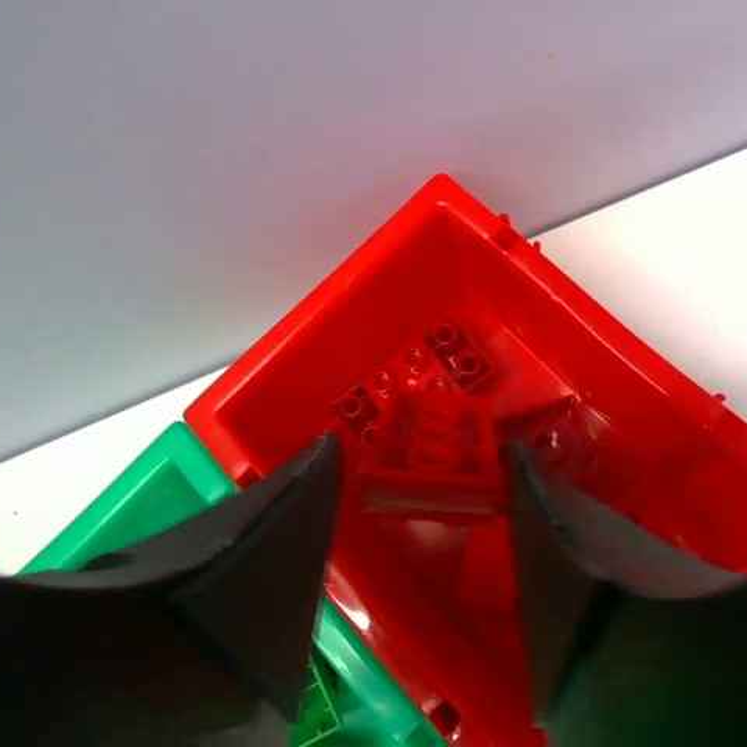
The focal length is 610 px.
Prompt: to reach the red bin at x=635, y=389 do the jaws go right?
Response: Yep

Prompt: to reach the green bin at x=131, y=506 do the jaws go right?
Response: Nope

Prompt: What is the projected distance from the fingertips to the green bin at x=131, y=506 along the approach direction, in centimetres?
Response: About 1.1 cm

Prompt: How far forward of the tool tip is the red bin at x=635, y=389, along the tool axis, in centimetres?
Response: About 3.6 cm

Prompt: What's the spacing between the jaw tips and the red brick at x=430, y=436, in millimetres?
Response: About 4 mm

